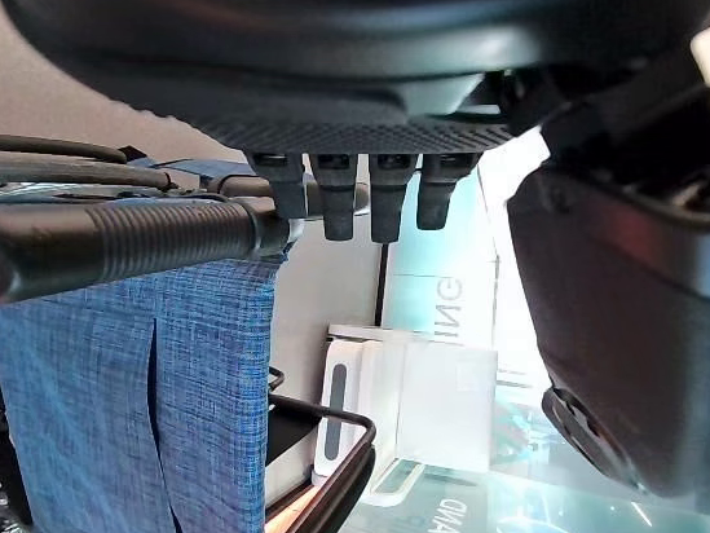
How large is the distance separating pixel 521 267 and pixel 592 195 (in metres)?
0.025

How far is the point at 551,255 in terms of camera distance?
0.240ft

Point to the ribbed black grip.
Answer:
[110,243]

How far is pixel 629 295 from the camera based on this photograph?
62mm

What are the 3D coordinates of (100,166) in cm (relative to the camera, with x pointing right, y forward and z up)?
(-29.5, 46.6, 11.6)

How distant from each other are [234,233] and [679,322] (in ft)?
0.451

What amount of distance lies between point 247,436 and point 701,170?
0.293m

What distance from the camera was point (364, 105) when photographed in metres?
0.062

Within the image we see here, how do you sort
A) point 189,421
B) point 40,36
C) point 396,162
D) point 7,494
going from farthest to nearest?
point 7,494 → point 189,421 → point 396,162 → point 40,36

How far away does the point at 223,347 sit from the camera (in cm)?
28.1

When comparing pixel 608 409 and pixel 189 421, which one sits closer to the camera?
pixel 608 409

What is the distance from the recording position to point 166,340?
1.000 ft

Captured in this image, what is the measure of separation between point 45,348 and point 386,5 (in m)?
0.455

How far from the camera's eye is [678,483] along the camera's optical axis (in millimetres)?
68

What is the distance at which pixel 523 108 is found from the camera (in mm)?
63

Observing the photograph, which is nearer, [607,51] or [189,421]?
[607,51]

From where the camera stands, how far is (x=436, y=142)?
0.258 feet

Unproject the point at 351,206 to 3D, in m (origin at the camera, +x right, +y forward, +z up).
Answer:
(-0.001, 0.151, 0.023)
